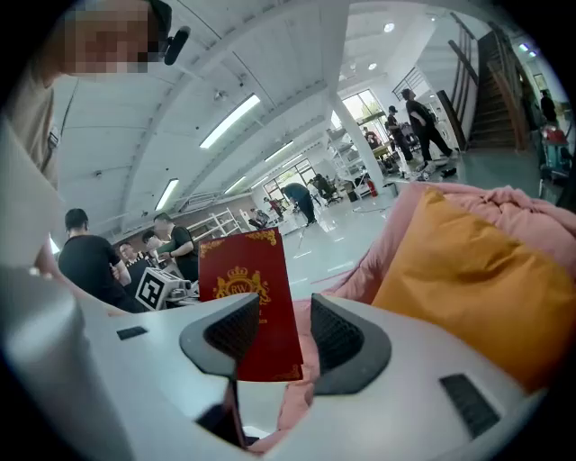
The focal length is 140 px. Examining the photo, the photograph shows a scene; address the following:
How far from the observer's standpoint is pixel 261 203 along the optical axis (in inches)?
183.39

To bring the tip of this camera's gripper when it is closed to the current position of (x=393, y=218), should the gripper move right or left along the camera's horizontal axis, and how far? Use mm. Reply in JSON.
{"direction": "right", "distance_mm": 349}

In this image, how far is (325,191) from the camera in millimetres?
4374

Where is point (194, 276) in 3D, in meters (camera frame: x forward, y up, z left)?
(1.349, -0.555, 1.081)

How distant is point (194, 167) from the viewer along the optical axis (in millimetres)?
2919

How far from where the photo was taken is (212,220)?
4504 mm

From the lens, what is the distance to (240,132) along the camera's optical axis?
272.7 cm

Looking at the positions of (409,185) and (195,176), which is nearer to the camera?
(409,185)

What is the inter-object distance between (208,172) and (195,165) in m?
0.497

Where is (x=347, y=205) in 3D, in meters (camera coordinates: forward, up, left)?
(3.554, 0.640, -1.641)

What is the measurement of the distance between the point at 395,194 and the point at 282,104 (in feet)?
10.104

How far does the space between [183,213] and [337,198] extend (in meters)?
5.479

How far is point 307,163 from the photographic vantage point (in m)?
4.399

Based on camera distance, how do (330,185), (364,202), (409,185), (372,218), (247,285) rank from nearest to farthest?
1. (247,285)
2. (409,185)
3. (372,218)
4. (364,202)
5. (330,185)

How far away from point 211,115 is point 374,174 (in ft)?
11.660

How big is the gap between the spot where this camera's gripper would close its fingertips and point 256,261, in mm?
143

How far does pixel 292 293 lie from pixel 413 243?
1.609 m

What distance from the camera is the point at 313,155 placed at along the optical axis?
4.437 m

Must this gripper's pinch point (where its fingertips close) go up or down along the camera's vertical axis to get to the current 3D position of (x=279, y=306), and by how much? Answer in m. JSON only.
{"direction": "down", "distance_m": 0.080}

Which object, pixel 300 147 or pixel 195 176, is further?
pixel 300 147

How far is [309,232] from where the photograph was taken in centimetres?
331.6

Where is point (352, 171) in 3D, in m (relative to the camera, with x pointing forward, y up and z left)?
(3.336, 1.556, -1.733)

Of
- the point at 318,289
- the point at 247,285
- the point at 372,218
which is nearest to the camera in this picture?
the point at 247,285

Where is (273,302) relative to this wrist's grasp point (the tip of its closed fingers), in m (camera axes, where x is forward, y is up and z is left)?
(0.111, -0.075, 0.019)

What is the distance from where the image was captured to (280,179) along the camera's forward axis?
450.1 centimetres

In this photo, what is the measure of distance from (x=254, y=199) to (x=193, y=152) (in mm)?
2515

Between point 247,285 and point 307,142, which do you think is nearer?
point 247,285
